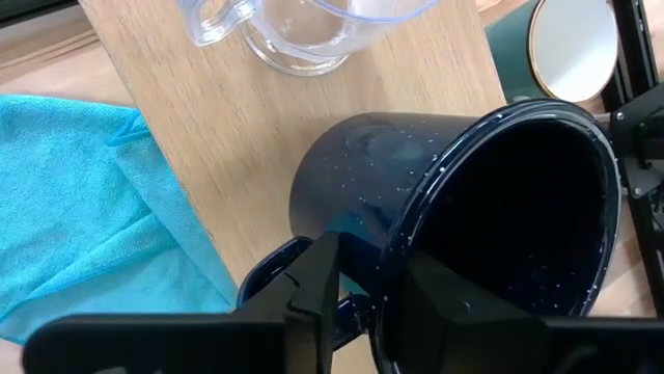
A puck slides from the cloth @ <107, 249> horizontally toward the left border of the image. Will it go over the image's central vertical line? No.
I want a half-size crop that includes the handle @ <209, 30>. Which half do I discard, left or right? Right.
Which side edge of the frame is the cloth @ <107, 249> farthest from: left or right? Right.
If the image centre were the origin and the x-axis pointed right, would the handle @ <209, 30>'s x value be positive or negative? Negative.
